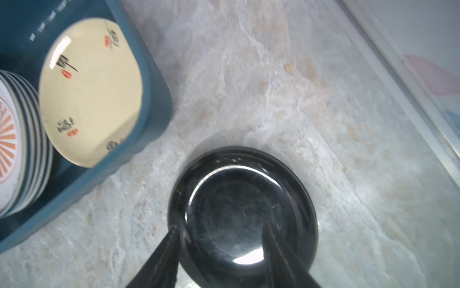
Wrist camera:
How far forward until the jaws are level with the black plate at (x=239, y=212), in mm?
67 mm
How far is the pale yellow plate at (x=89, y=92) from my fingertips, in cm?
22.5 cm
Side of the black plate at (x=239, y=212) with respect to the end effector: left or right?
right
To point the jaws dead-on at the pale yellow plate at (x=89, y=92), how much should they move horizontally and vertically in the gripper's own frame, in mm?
165 mm to the left, then 52 mm up
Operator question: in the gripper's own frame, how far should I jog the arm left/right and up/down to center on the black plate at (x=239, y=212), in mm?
20 mm to the right, then 56 mm down
